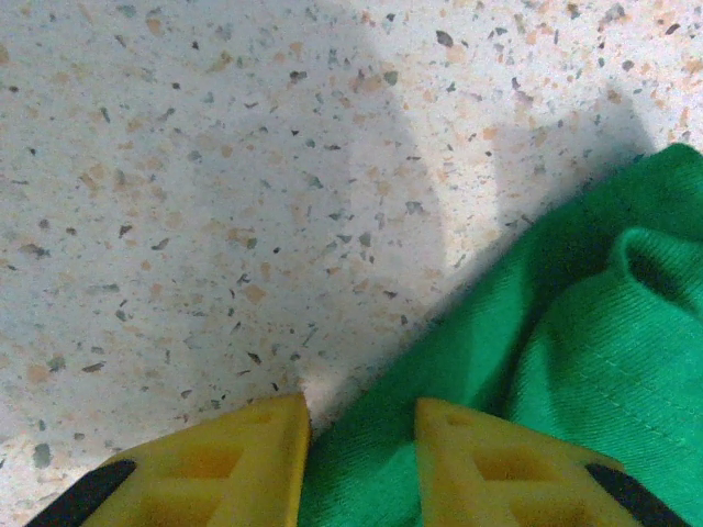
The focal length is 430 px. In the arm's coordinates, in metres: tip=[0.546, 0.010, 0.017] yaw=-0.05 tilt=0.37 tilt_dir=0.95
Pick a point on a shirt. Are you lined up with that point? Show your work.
Shirt: pixel (593, 331)
Going straight down, the gripper lands at: (357, 419)
Offset right in the image ≈ 0.042 m
Offset up in the image ≈ 0.023 m
Image right, in the arm's axes = (cos(yaw), sin(yaw)) = (cos(-0.05), sin(-0.05)) = (0.999, -0.050)
Image up, in the arm's axes = (-sin(yaw), cos(yaw)) = (0.050, 0.999)
Move = offset right · image right + offset up · image up = 0.042 · (0.999, -0.050) + 0.023 · (0.050, 0.999) = (0.043, 0.021) m
Target = tip + move = (0.546, 0.010) + (0.043, 0.021) = (0.589, 0.031) m
Length of the move = √(0.043² + 0.021²) = 0.048 m
Lined up (within 0.02 m)? 0.048 ≥ 0.02, so no
